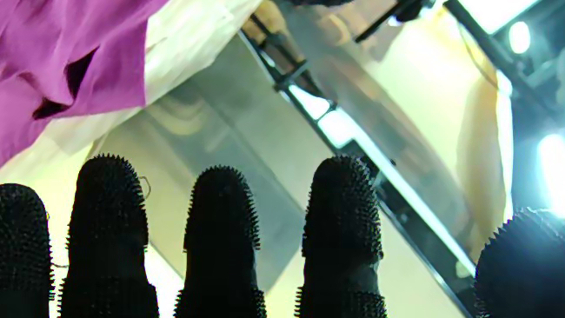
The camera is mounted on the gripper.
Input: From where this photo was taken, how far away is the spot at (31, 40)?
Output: 25.7 cm
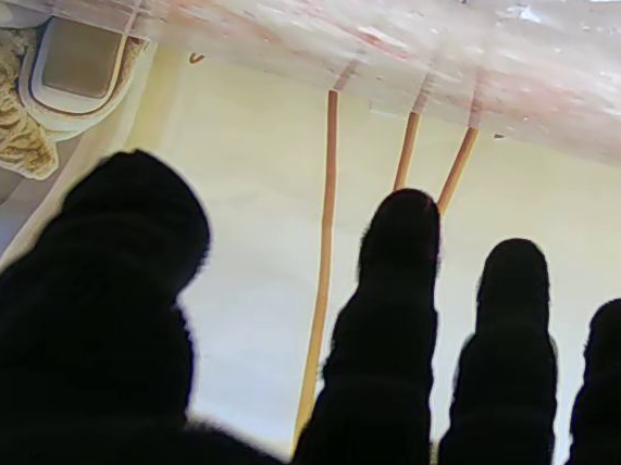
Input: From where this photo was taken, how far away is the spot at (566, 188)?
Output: 55.7 cm
